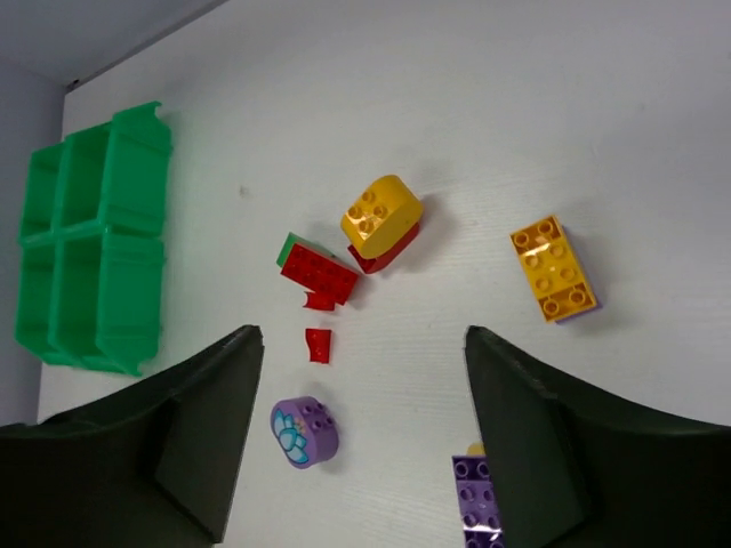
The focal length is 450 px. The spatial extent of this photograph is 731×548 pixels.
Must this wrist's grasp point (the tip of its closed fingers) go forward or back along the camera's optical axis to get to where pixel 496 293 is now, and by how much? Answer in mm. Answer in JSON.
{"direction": "forward", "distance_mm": 189}

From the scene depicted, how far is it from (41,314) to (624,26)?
76.7cm

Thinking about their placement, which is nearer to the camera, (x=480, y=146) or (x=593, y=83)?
(x=593, y=83)

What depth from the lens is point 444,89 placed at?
38.1cm

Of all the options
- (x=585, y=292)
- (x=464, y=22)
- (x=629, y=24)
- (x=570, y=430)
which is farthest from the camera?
(x=464, y=22)

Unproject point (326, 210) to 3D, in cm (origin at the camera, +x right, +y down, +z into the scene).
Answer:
(-3.4, -6.0, 43.8)

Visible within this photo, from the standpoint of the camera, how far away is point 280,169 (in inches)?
18.84

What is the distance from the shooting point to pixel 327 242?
0.433 m

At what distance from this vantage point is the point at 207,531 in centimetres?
10.2

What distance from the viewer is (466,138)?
1.198 feet

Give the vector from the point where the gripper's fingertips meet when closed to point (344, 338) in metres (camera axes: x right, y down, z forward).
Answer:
(-0.016, 0.039, 0.260)

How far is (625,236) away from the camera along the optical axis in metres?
0.295

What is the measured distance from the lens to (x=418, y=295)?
14.71 inches

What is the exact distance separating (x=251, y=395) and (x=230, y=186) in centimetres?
42.0

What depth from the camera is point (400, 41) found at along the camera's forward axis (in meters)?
0.411

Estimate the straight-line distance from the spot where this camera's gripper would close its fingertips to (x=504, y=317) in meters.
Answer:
0.212

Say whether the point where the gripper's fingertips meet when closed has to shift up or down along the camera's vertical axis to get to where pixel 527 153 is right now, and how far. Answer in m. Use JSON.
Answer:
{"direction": "up", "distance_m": 0.110}

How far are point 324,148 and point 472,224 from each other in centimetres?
17.6

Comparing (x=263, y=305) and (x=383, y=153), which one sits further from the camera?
(x=263, y=305)

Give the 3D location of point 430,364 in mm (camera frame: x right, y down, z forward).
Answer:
(55, 74, 361)

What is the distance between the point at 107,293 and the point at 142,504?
0.503 meters

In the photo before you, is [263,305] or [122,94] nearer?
[263,305]

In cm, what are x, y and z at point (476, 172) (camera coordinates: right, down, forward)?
(9.2, -7.9, 35.7)

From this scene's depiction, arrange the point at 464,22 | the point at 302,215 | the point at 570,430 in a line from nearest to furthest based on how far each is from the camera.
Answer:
1. the point at 570,430
2. the point at 464,22
3. the point at 302,215

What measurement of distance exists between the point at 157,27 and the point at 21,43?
243 mm

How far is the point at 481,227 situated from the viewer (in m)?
0.350

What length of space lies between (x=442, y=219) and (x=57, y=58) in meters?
0.755
